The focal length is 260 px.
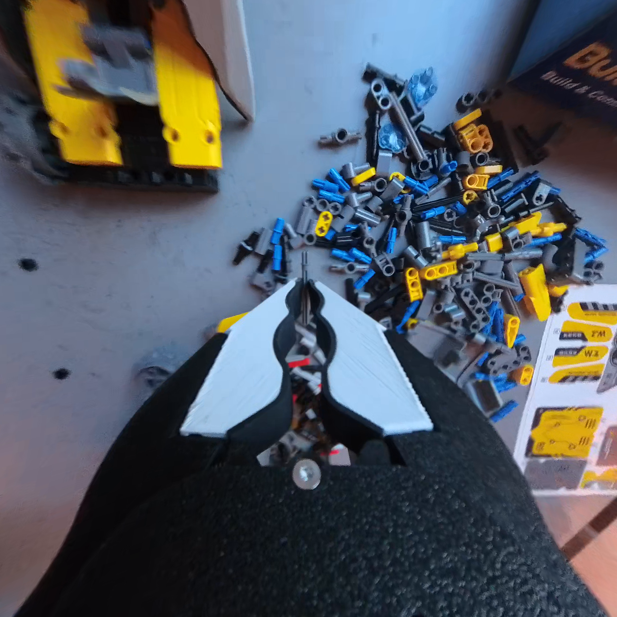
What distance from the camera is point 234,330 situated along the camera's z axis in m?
0.097

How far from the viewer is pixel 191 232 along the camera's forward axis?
0.166m

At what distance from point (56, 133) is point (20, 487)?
0.283m

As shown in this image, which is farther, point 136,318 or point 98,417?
point 98,417

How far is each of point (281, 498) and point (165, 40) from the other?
0.173 meters

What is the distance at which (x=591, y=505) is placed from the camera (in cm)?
23.6

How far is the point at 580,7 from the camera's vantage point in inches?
4.07

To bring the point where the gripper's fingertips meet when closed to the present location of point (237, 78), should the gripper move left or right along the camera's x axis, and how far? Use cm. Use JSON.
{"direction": "left", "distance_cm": 3.2}

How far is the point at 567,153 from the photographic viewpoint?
6.17 inches

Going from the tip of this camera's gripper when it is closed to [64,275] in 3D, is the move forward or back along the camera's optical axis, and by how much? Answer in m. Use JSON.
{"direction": "forward", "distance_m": 0.019}

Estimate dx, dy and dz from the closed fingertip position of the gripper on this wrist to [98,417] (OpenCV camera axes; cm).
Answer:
(-16.4, 9.9, 5.0)

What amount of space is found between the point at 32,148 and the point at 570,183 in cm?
29.5

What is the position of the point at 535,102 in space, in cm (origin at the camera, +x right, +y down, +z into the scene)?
(13.0, -11.9, 14.9)

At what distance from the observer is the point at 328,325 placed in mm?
101

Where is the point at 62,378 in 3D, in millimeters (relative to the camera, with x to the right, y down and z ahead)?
(-181, 52, 191)

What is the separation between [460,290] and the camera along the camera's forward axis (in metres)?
0.173

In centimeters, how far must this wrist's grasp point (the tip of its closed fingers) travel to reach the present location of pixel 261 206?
5.9

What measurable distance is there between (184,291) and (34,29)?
12.8cm

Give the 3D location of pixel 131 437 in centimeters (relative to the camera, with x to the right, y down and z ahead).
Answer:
(-4.2, 3.1, 6.2)

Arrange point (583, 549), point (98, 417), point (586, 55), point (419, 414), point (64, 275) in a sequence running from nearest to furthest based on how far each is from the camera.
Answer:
1. point (419, 414)
2. point (586, 55)
3. point (64, 275)
4. point (98, 417)
5. point (583, 549)

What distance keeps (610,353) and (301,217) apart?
0.250 meters

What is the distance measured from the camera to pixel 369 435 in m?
0.065

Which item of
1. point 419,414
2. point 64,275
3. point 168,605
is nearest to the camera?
point 168,605

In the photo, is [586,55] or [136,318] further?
[136,318]

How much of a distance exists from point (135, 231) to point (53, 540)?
0.295 m

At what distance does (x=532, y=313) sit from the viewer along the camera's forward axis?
7.14 inches

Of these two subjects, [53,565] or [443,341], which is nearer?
[53,565]
